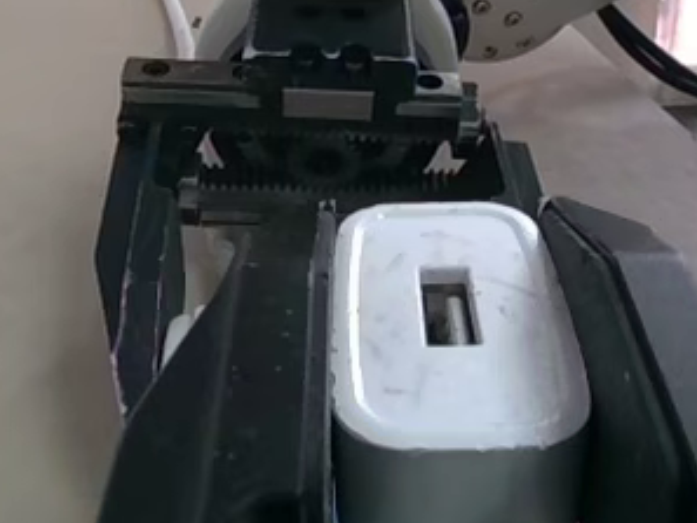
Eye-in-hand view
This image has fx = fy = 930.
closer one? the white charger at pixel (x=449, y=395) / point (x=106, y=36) the white charger at pixel (x=449, y=395)
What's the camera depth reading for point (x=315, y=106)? 18.2 centimeters
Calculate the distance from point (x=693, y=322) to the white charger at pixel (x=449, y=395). 2.0 centimeters
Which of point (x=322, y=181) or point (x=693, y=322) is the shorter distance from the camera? point (x=693, y=322)
